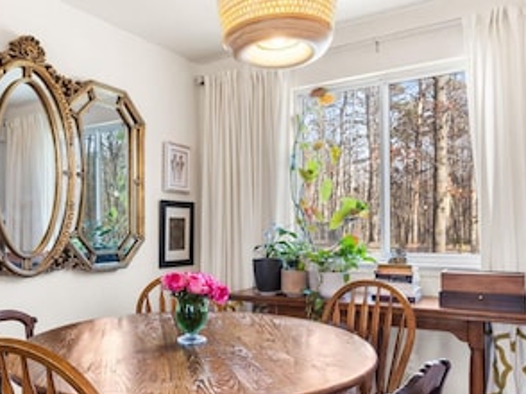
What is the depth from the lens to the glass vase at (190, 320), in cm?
173.0
